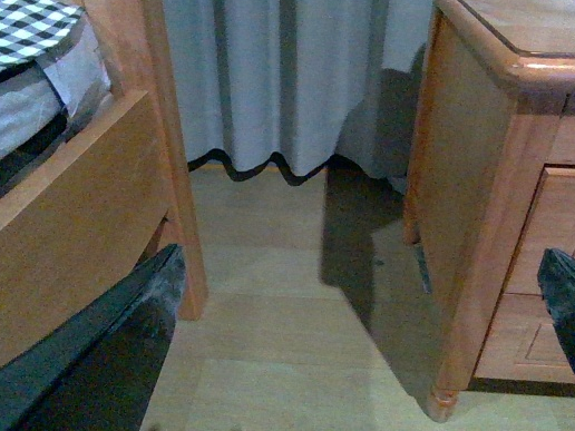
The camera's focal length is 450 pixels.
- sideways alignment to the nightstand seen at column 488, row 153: 140 mm to the right
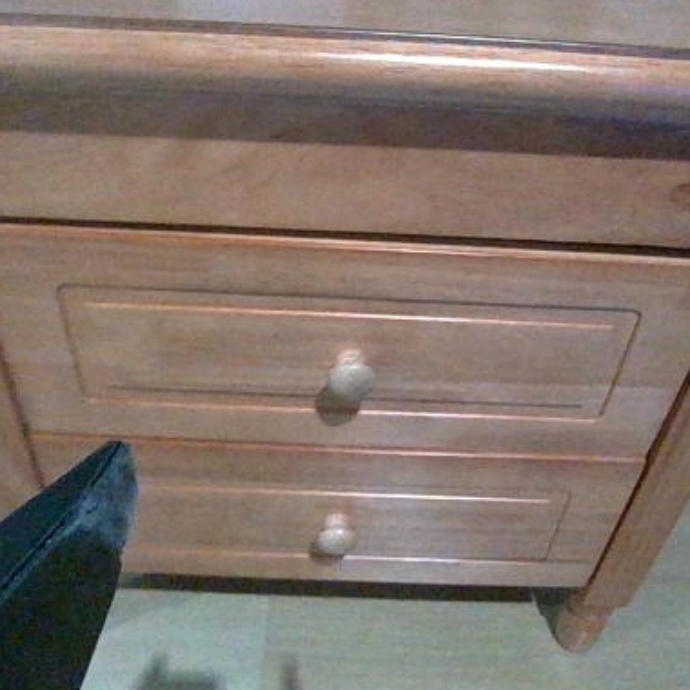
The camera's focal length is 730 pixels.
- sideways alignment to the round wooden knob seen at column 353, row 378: 10 mm to the left
